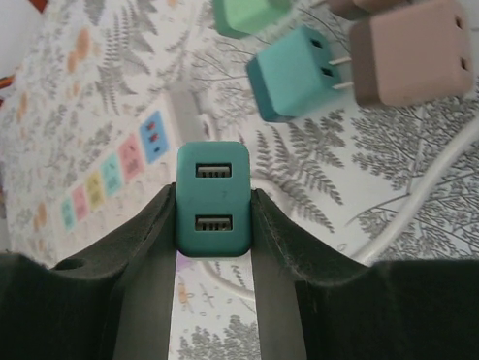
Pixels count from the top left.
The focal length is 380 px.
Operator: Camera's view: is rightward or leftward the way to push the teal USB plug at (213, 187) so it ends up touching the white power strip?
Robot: leftward
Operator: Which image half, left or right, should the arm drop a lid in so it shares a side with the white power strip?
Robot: left
